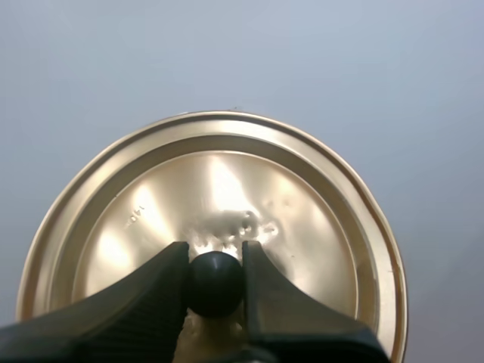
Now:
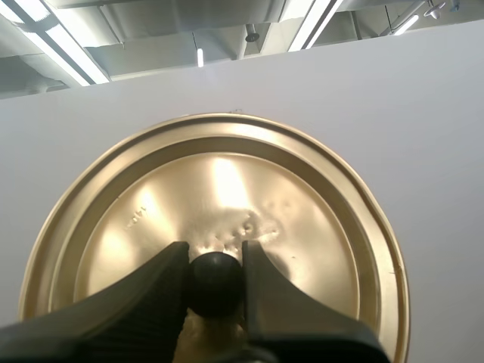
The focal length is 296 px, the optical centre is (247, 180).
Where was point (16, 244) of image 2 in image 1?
out of view
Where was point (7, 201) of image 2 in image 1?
out of view
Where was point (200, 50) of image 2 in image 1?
out of view
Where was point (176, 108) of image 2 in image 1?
[140, 29]
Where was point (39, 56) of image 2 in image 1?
out of view
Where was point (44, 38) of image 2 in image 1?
out of view
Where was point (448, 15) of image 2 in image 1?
out of view
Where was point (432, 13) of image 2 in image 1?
out of view
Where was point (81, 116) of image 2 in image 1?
[19, 34]
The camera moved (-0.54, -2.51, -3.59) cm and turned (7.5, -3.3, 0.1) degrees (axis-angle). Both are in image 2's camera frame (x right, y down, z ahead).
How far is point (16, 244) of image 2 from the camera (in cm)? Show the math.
In image 1: out of view, so can't triangulate
Depth by eye ≈ 29.6 cm
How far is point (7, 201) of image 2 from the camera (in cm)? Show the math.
In image 1: out of view, so can't triangulate
Depth by eye ≈ 30.4 cm
